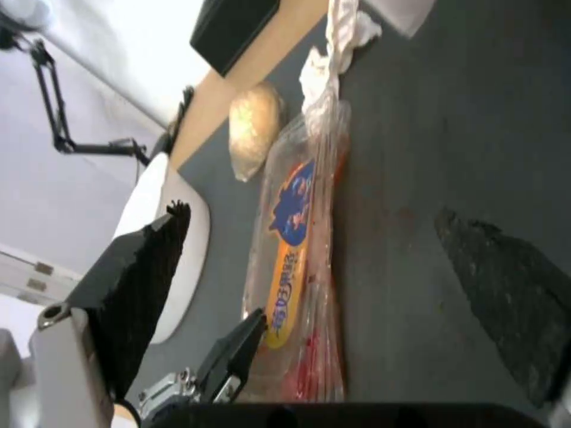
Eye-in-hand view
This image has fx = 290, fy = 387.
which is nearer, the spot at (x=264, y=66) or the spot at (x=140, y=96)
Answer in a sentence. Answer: Of the spot at (x=264, y=66) and the spot at (x=140, y=96), nearest the camera position is the spot at (x=264, y=66).
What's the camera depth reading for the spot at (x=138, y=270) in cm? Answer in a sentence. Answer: Relative to the camera, the spot at (x=138, y=270) sits at a depth of 8.6 cm.
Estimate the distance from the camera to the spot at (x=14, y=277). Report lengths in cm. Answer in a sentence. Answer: The image puts the spot at (x=14, y=277) at a depth of 87.6 cm.
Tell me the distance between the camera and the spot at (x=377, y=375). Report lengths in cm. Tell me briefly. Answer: The depth of the spot at (x=377, y=375) is 19.3 cm.
